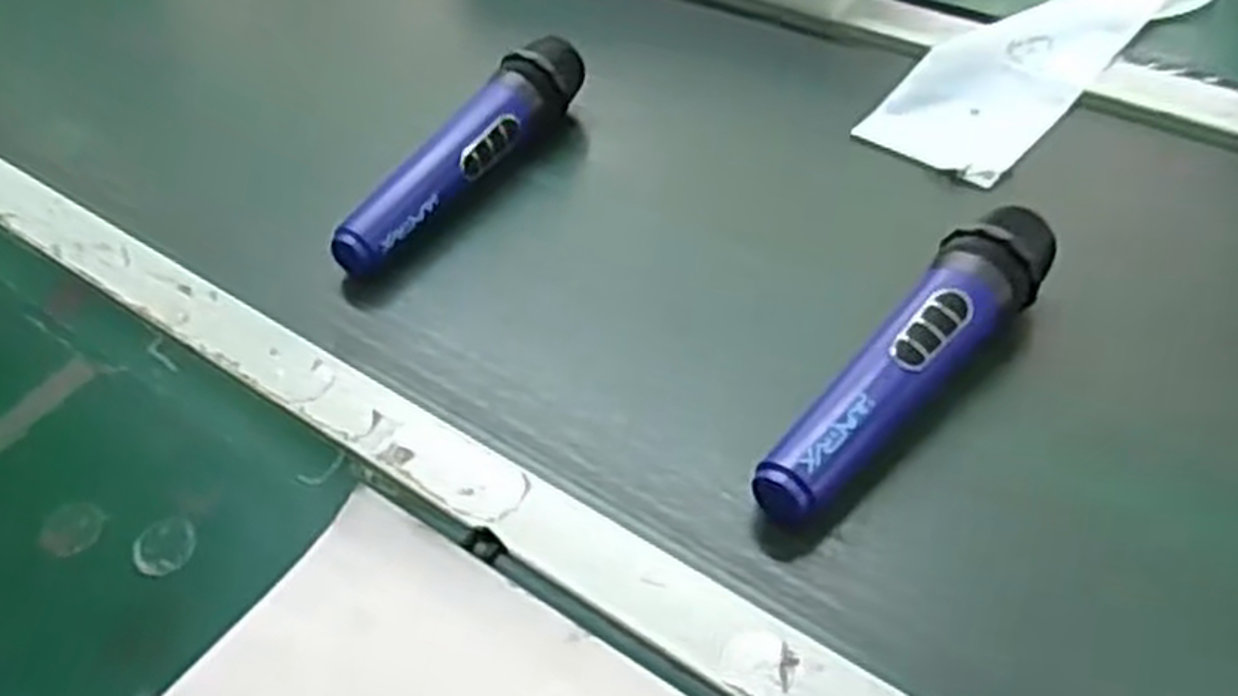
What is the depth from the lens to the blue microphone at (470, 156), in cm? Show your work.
Edges: (574, 47), (347, 274)
Physical size across the view ≈ 18.6 cm
Size in pixels = sqrt((574 - 347)^2 + (274 - 47)^2) = 321 px
Focal length ≈ 1130 px
Distance = focal length * physical size / size in pixels = 1130 * 18.6 / 321 = 65.5 cm
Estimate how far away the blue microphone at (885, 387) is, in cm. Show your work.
Edges: (1042, 217), (757, 504)
Physical size across the view ≈ 18.2 cm
Size in pixels = sqrt((1042 - 757)^2 + (504 - 217)^2) = 404 px
Distance = focal length * physical size / size in pixels = 1130 * 18.2 / 404 = 50.9 cm
